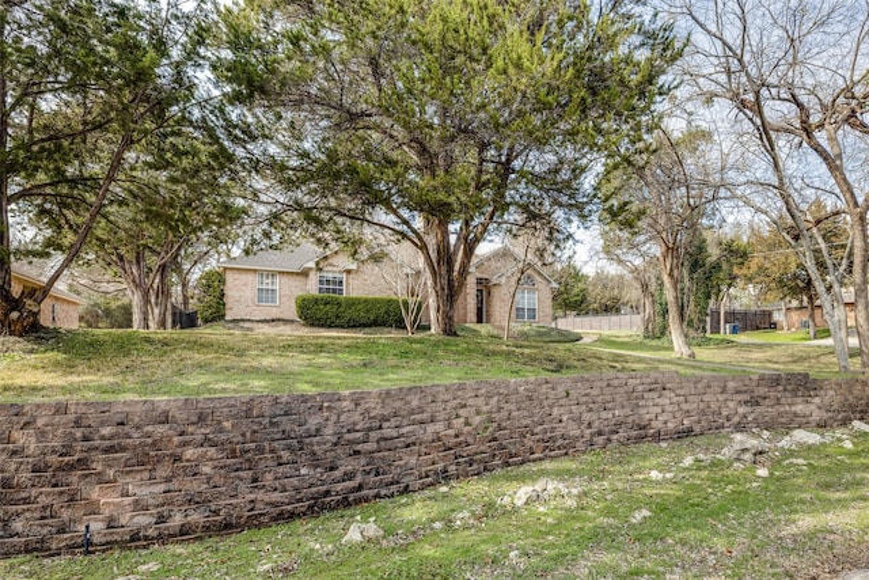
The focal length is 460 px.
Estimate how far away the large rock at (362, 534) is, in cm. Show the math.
Edge pixels: (343, 537), (383, 533)
True size ≈ 33.9 cm
Size in the image = √((383 - 343)² + (537 - 533)²) = 40 px
Distance from the camera = focal length · true size / size in the image = 460 · 33.9 / 40 = 389.9 cm
